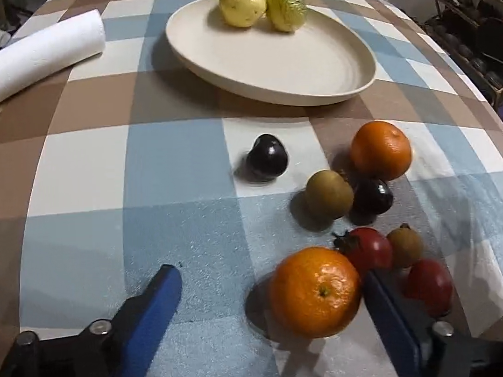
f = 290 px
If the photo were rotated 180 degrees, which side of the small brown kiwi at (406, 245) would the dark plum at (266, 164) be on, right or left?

right

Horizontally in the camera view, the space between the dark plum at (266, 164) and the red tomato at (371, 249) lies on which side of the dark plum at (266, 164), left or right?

right

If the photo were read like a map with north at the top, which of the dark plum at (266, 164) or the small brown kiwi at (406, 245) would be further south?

the small brown kiwi

